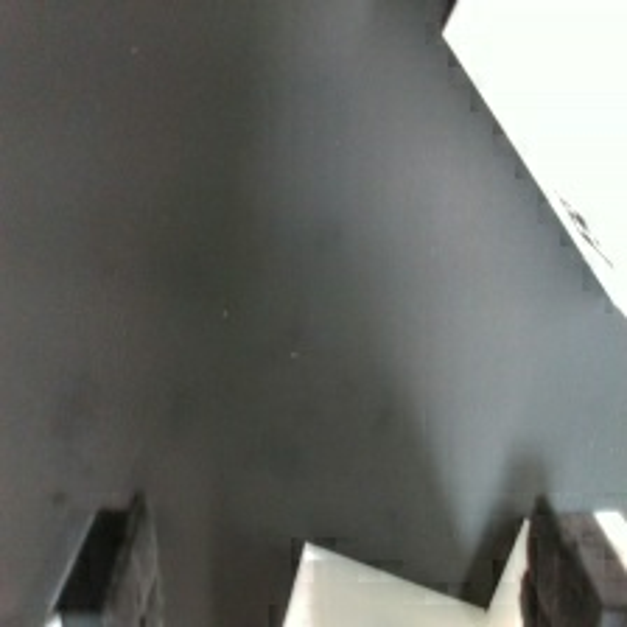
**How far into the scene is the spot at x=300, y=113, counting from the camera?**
Roughly 15.1cm from the viewpoint.

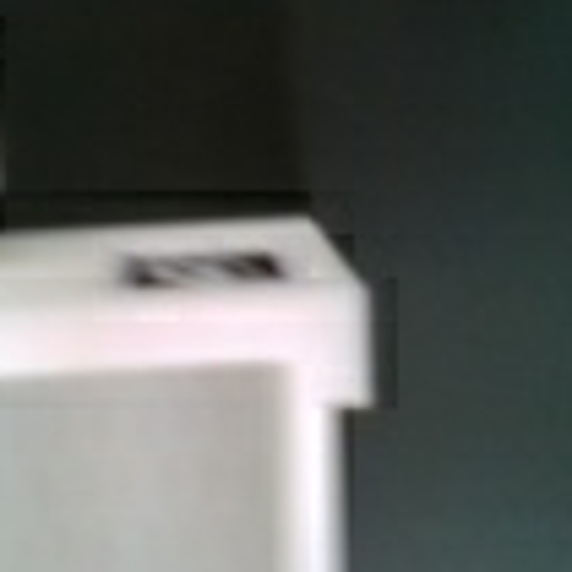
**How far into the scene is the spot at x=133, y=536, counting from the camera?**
Roughly 14.5cm from the viewpoint.

